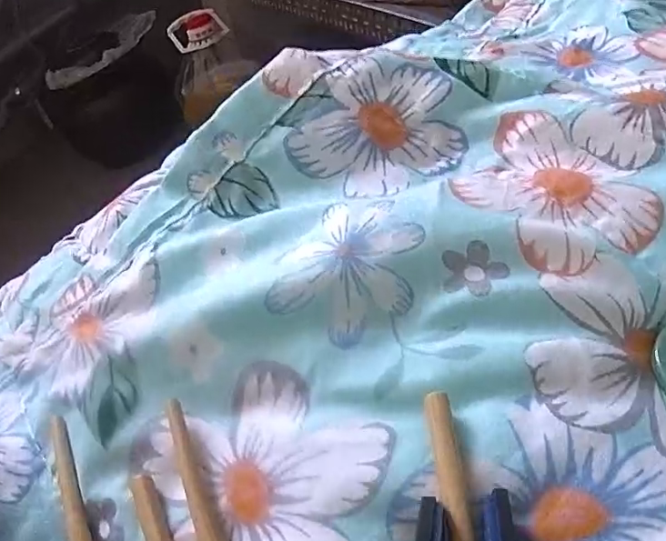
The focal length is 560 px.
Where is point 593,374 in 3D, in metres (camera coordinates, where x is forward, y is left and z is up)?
(0.129, -0.066, -0.025)

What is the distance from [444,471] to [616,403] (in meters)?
0.047

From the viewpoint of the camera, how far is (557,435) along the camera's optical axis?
119 mm

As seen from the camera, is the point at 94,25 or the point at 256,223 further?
the point at 94,25

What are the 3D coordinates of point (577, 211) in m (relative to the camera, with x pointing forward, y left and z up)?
(0.161, -0.074, 0.020)

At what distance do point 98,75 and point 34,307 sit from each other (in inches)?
38.80

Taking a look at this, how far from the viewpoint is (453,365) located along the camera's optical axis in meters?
0.139

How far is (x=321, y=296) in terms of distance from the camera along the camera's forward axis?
0.160m

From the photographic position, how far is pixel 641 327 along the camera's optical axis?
0.136 metres

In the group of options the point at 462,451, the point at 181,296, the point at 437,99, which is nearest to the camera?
the point at 462,451

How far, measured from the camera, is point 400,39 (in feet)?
0.989

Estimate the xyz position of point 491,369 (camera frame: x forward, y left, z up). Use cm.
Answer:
(13.4, -4.0, -2.5)

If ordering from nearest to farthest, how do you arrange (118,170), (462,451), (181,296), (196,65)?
1. (462,451)
2. (181,296)
3. (196,65)
4. (118,170)

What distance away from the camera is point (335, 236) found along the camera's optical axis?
0.170 meters

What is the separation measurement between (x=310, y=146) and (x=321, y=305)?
7.3cm

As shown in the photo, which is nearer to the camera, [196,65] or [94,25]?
[196,65]

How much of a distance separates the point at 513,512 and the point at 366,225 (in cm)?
9.2

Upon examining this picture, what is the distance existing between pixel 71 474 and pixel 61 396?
0.031 metres

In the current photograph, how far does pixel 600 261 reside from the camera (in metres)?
0.147

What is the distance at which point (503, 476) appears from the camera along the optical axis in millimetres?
116

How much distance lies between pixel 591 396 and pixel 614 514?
3.2cm

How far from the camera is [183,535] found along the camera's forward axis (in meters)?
0.129

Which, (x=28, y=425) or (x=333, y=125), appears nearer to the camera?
(x=28, y=425)
